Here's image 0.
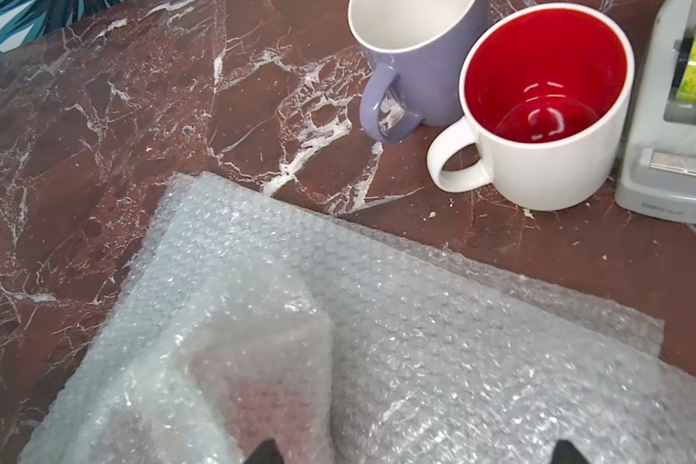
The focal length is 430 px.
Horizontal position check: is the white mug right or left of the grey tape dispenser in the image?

Left

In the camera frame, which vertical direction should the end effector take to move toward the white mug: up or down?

Up

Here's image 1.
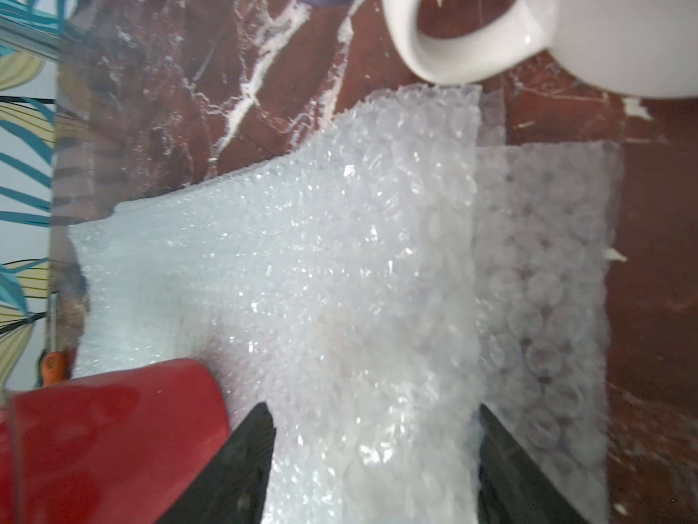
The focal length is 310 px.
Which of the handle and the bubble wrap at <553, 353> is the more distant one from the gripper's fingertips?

The handle

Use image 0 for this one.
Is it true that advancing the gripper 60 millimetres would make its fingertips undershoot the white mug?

Yes

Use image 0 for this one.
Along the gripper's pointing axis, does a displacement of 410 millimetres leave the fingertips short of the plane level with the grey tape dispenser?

No

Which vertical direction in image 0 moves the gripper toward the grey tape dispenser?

Up

